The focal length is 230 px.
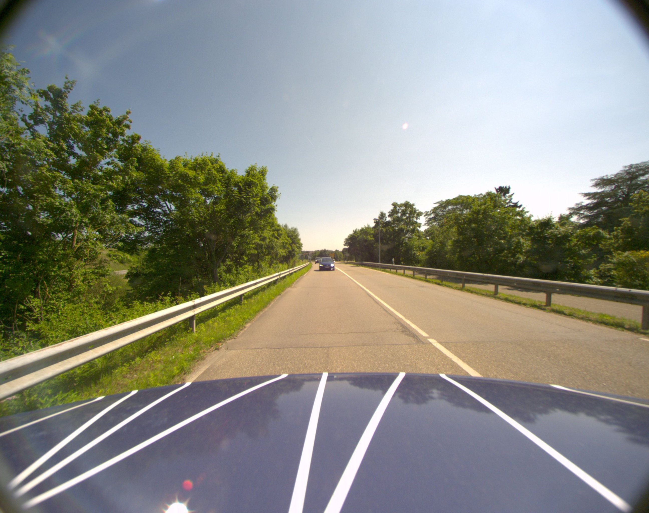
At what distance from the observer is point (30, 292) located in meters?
6.10

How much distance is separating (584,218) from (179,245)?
76028 mm

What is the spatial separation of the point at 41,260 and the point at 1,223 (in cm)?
119

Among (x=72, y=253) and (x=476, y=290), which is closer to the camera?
(x=72, y=253)

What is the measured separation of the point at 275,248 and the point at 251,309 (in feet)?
62.1

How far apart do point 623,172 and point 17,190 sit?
73471 millimetres

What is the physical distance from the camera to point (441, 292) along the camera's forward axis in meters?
9.48

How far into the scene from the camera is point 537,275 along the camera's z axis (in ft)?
40.3

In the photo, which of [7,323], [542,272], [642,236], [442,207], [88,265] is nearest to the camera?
[7,323]

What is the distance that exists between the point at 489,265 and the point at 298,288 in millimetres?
14798

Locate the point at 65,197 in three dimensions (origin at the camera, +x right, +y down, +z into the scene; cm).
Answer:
(-704, -167, 616)

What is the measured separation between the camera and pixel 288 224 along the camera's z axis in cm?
5390

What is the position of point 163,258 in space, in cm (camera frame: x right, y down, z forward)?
(-896, 0, 1261)

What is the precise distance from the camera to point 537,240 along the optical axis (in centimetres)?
1286

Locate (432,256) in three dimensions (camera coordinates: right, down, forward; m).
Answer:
(11.76, -0.29, 25.03)

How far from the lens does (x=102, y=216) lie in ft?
21.9

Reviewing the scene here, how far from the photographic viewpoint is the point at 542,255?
12.7m

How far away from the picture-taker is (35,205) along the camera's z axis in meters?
6.20

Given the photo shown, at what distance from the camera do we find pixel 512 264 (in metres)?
14.0

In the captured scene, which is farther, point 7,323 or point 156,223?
point 156,223

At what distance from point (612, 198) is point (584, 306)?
57.3m

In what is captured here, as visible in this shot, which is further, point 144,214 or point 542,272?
point 144,214

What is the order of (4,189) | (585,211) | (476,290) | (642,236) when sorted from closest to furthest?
1. (4,189)
2. (476,290)
3. (642,236)
4. (585,211)
